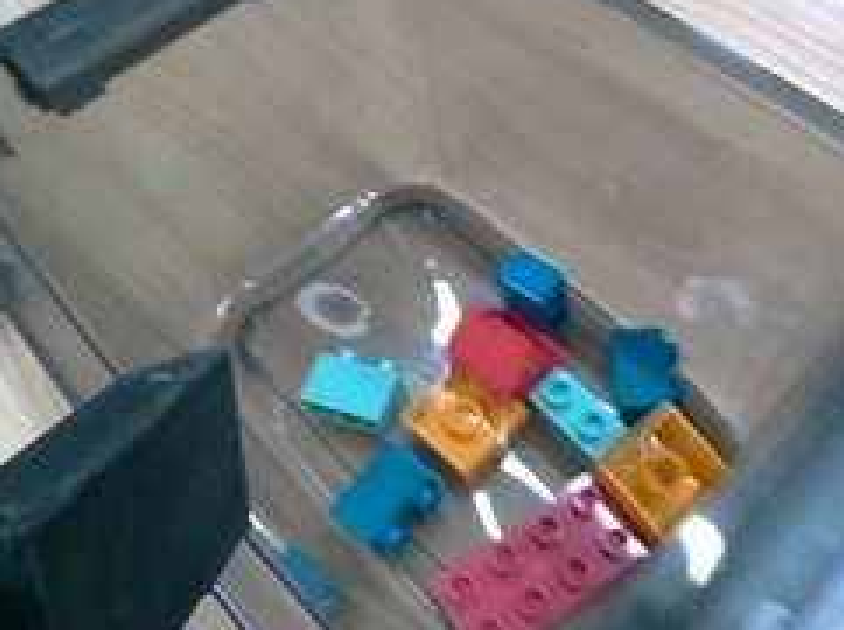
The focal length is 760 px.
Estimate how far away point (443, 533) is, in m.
0.259
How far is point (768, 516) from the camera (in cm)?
13.6
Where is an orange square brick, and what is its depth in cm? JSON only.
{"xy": [660, 474], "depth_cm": 24.7}
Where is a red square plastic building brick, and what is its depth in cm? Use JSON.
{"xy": [520, 582], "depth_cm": 23.7}
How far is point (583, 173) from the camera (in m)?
0.260
